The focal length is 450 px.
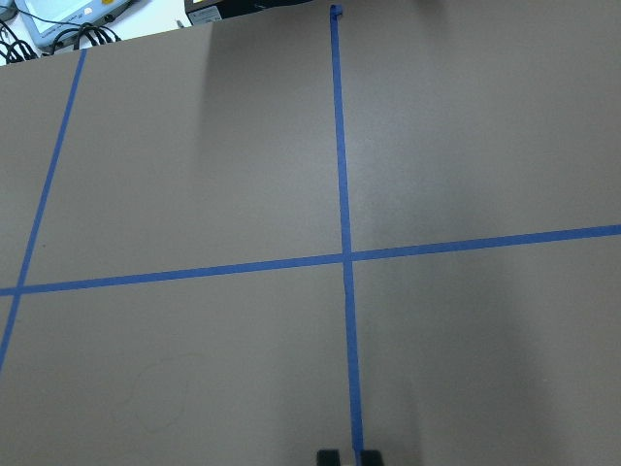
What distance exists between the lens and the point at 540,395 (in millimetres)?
383

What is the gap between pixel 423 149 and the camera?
0.507 metres

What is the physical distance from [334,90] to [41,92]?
46.2 centimetres

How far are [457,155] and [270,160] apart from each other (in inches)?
8.54

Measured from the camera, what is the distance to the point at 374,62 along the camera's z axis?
0.575 meters

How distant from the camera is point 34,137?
650mm

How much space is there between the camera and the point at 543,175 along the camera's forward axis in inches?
18.31

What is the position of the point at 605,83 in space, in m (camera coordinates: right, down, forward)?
(0.325, -0.164, 0.494)

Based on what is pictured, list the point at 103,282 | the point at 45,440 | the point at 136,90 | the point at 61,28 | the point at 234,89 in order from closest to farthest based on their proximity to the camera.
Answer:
the point at 45,440 < the point at 103,282 < the point at 234,89 < the point at 136,90 < the point at 61,28

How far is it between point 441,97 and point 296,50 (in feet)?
0.690

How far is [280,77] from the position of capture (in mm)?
598

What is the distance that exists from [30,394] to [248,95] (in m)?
0.434

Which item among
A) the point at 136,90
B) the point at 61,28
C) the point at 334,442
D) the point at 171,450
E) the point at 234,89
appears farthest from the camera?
the point at 61,28

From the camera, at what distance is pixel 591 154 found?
0.463 meters

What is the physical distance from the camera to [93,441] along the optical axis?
447 millimetres

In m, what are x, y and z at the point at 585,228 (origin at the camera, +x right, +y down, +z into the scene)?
(0.265, -0.003, 0.434)

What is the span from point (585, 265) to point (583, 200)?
2.72 inches

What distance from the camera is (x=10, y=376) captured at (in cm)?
49.6

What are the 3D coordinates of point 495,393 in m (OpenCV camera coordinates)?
(0.160, 0.141, 0.391)

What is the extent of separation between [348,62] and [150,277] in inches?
14.34

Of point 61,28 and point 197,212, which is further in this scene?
point 61,28

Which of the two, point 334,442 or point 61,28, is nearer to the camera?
point 334,442

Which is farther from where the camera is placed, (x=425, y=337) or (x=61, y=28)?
(x=61, y=28)
